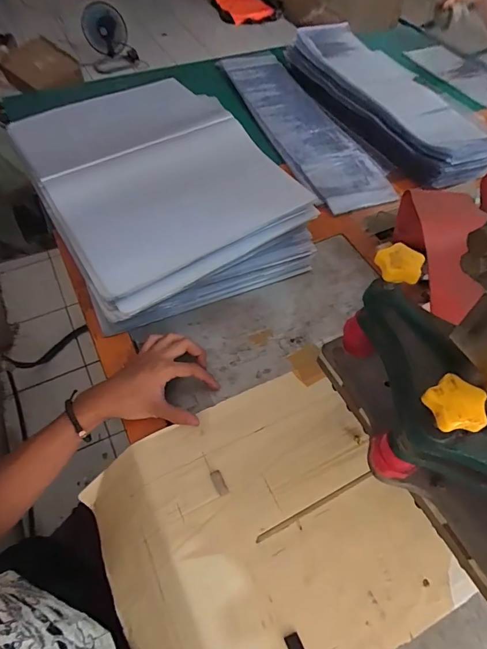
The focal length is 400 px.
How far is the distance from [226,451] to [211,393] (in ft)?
0.266

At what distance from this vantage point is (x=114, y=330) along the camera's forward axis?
1.847 feet

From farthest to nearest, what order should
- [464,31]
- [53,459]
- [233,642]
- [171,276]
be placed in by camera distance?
[464,31] > [171,276] > [53,459] > [233,642]

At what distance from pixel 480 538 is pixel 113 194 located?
612 mm

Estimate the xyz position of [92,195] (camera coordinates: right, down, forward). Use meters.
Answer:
(-0.225, -0.192, 0.609)

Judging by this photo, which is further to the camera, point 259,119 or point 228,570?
point 259,119

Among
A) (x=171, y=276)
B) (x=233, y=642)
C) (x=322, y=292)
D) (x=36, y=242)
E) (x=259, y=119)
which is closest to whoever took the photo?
(x=233, y=642)

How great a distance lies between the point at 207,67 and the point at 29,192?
87.9 cm

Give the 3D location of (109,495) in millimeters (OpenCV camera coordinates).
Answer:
(-164, 210, 483)

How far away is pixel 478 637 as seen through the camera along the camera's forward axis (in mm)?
369

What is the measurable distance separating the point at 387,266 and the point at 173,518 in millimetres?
340

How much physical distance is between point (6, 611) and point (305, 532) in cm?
27.6

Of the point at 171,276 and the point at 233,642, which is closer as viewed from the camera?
the point at 233,642

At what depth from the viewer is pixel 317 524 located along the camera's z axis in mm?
424

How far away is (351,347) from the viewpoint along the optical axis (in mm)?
404

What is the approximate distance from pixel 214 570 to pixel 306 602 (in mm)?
97

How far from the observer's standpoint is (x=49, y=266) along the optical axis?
5.459 feet

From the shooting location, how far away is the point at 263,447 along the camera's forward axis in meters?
0.476

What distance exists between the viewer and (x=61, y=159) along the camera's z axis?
30.86 inches

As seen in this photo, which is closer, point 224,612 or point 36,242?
point 224,612

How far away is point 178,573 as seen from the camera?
398mm

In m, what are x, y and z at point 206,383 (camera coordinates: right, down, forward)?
(-0.048, 0.077, 0.513)

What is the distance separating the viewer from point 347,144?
815mm
